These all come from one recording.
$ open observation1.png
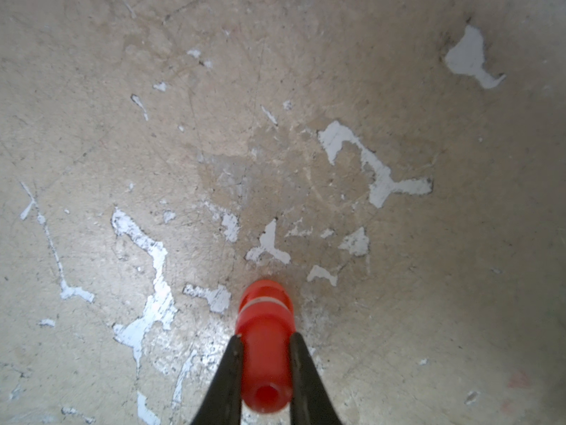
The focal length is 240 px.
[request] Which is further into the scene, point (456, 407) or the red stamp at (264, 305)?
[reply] Point (456, 407)
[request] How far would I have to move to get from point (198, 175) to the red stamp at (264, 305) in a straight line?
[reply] 6.2 centimetres
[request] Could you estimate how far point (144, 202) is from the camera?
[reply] 10.6 centimetres
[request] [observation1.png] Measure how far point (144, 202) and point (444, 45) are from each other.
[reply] 15.6 centimetres
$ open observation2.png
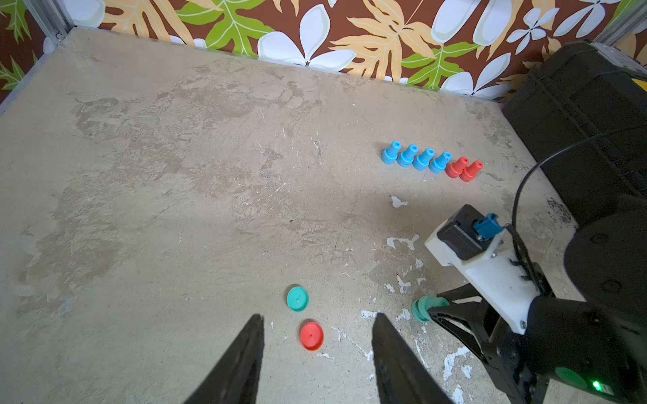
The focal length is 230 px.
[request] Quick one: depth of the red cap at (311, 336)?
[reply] 25.6 centimetres
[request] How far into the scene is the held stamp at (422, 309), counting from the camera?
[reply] 28.3 centimetres
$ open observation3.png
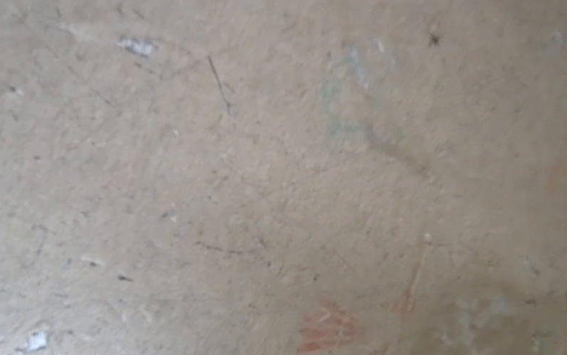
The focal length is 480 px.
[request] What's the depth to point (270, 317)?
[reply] 10.2 centimetres
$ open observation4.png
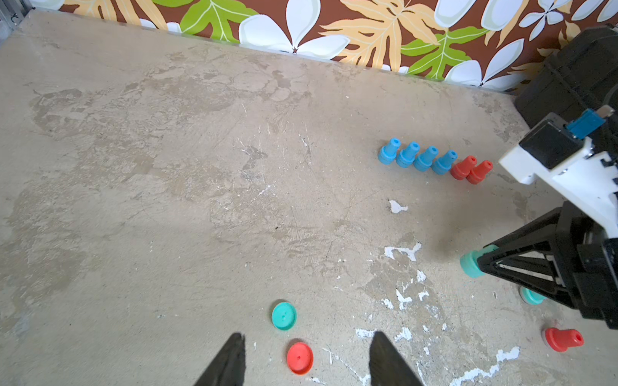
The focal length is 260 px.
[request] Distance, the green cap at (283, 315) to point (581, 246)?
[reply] 25.5 centimetres
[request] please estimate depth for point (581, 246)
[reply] 18.5 centimetres
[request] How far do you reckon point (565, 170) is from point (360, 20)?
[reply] 46.2 centimetres
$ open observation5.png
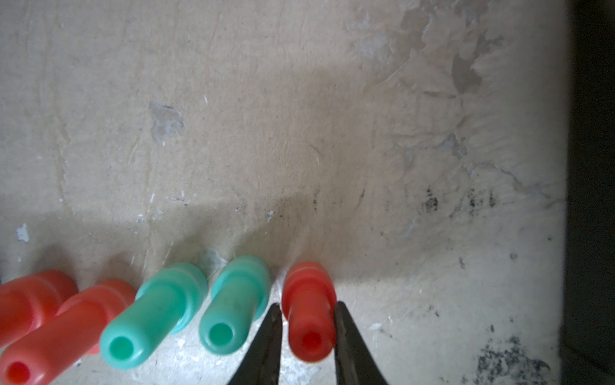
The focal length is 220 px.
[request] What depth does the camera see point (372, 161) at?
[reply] 11.3 centimetres
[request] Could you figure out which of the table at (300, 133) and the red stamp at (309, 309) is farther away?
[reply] The table
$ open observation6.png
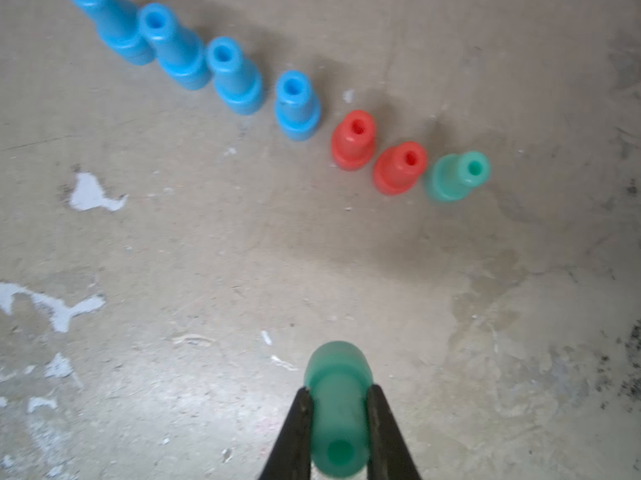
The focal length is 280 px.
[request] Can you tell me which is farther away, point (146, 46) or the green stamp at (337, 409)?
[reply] Point (146, 46)
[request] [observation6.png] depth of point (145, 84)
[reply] 17.4 centimetres
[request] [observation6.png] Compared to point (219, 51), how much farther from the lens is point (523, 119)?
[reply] 4.3 centimetres
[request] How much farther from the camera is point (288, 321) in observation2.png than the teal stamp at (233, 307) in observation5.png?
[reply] 18.1 centimetres
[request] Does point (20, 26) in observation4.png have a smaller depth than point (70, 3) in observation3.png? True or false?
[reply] False
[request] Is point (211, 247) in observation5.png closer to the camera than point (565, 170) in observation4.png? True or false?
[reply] True
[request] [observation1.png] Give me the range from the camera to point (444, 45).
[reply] 11.8 centimetres
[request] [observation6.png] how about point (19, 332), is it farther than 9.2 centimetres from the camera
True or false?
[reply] True
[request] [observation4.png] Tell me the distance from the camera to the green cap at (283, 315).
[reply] 26.8 centimetres
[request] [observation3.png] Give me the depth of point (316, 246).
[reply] 10.3 centimetres
